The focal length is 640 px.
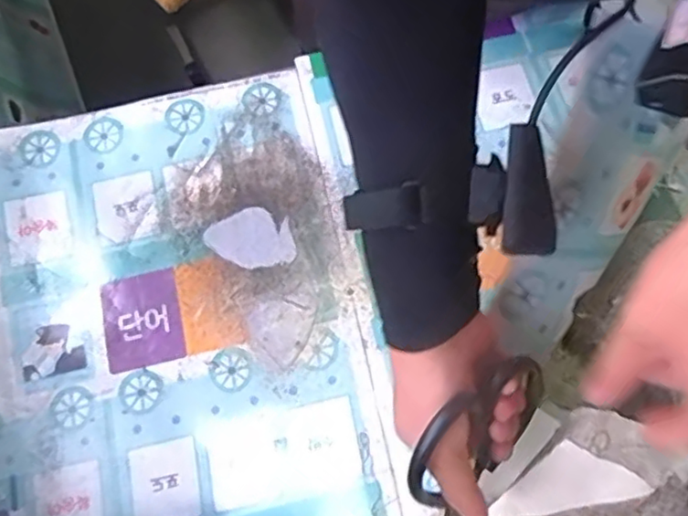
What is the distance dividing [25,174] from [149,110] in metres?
0.13

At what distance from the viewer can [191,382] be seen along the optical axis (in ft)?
1.81

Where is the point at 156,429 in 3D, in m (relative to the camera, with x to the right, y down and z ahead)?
(-0.160, 0.146, 0.543)

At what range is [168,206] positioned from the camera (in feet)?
1.94

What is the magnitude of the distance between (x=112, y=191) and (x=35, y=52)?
2.367ft

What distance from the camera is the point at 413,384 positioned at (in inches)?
14.03

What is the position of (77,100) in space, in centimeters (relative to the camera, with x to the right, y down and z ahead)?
(-51.2, -30.3, 120.6)

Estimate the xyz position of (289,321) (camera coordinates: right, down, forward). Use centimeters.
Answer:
(-4.9, 5.6, 56.2)

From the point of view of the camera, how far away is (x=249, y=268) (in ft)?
1.89

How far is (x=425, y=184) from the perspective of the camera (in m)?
0.34

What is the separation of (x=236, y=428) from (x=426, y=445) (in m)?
0.24

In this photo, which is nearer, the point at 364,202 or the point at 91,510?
the point at 364,202

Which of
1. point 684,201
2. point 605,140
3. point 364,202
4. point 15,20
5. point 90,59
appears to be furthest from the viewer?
point 90,59

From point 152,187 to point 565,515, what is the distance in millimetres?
437

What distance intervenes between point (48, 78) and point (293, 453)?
3.137 ft

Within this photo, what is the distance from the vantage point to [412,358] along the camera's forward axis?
356mm

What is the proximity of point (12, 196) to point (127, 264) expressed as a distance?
0.12 m

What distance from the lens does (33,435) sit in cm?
54.7

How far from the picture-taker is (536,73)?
2.007 feet

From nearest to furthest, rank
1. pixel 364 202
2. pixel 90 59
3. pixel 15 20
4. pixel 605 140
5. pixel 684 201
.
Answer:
pixel 364 202, pixel 605 140, pixel 684 201, pixel 15 20, pixel 90 59

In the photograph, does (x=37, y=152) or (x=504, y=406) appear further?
(x=37, y=152)

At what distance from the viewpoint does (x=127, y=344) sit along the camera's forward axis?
56.1cm

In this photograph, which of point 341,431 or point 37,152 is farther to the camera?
point 37,152
